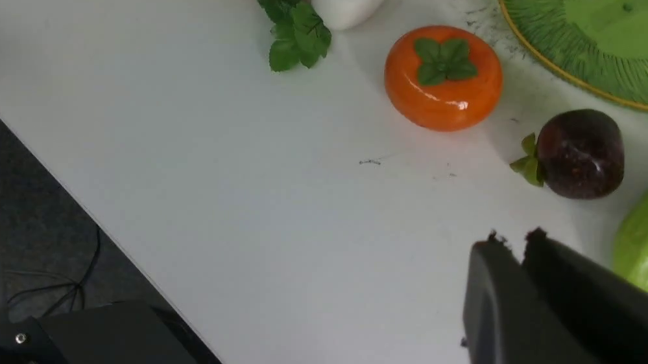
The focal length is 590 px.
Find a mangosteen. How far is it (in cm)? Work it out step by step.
Position in the image: (580, 153)
Endpoints: (557, 194), (591, 109)
Size in the image = sqrt((591 - 557)**2 + (194 - 109)**2) = 92 px
Physical size ~ 6.2 cm
Distance from the camera = focal length * physical size / size in the image = 590 * 6.2 / 92 = 39.8 cm
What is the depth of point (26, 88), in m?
0.519
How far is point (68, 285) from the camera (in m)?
1.235
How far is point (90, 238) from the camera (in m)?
1.274
